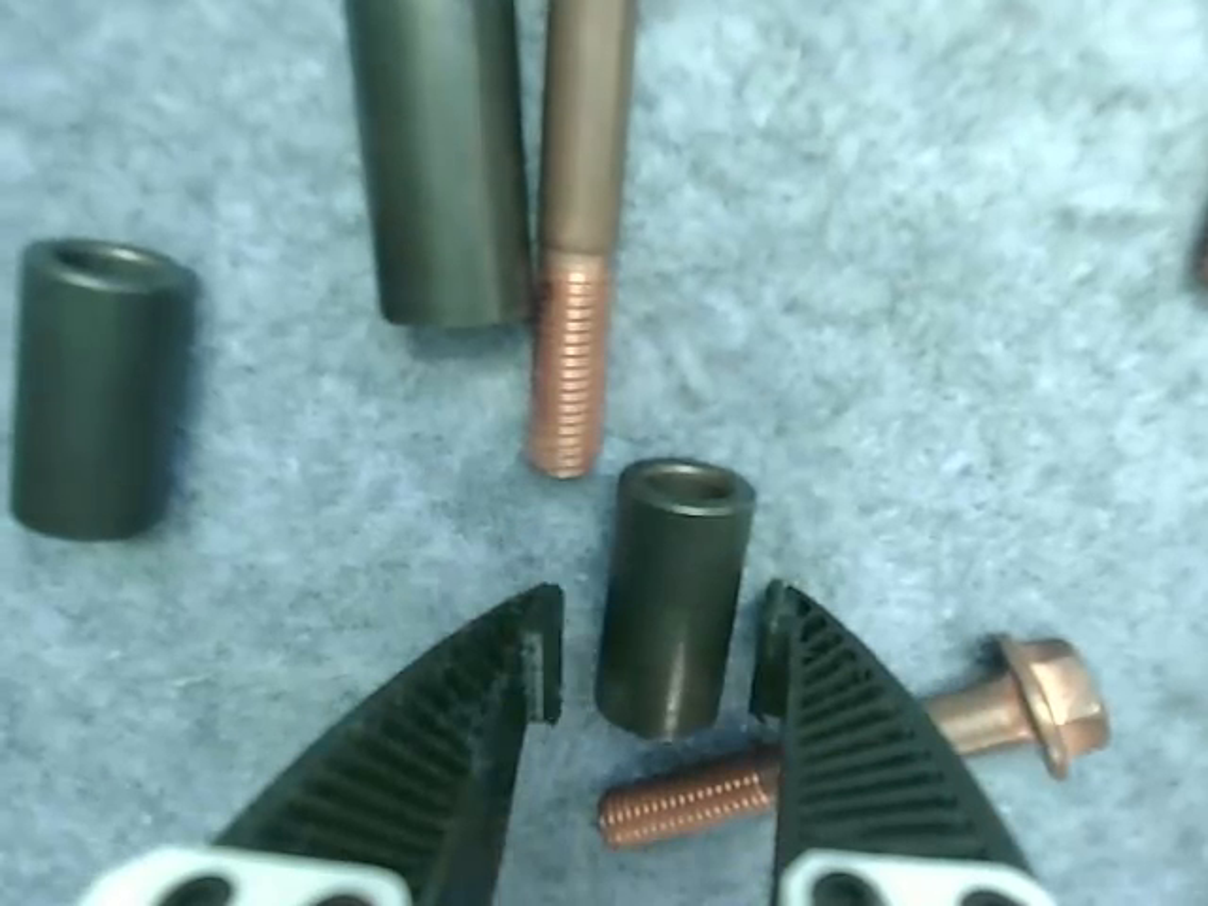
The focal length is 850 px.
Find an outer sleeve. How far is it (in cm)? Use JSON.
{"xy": [99, 389], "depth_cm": 9.9}
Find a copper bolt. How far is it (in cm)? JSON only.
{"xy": [980, 716], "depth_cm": 11.8}
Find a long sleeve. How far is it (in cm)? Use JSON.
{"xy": [440, 151], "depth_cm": 8.7}
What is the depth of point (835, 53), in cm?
9.6
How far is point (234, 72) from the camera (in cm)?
9.9
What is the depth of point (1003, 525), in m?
0.117
